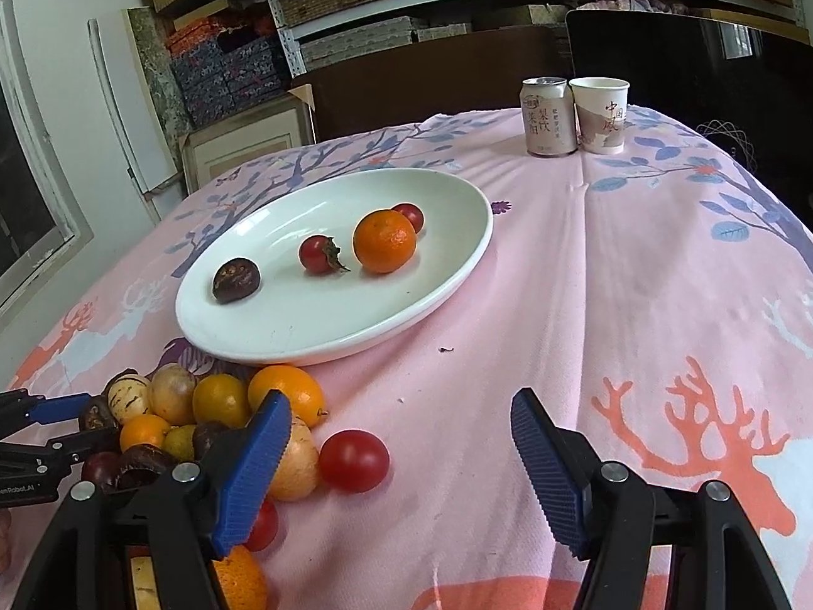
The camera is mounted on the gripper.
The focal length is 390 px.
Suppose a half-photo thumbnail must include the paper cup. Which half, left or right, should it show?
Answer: right
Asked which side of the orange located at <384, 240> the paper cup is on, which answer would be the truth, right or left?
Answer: right
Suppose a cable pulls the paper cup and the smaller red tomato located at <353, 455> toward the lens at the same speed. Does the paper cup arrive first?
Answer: no
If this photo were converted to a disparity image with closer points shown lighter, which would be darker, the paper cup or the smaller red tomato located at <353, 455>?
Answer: the paper cup
